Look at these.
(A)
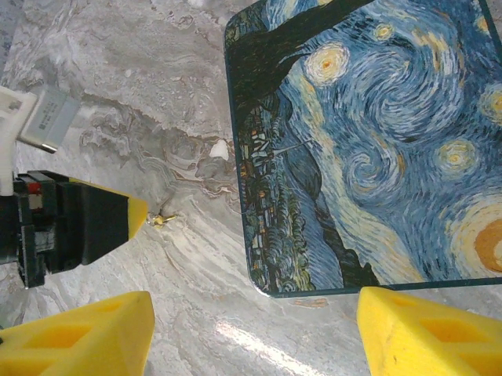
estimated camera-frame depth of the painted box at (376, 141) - 139 millimeters
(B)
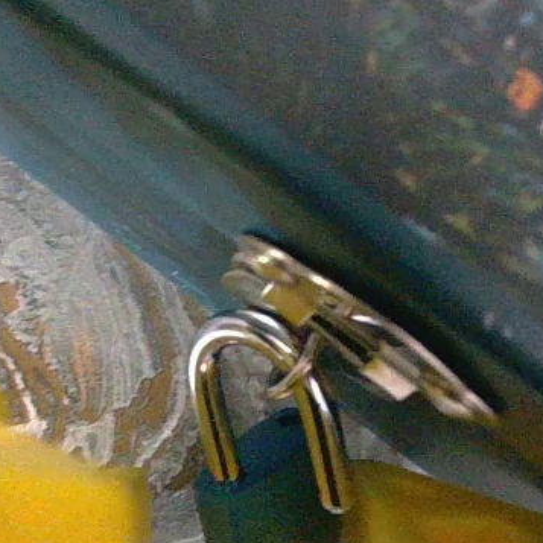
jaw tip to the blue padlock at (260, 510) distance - 11 millimeters
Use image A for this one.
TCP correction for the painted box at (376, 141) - Right 56 millimeters and up 32 millimeters
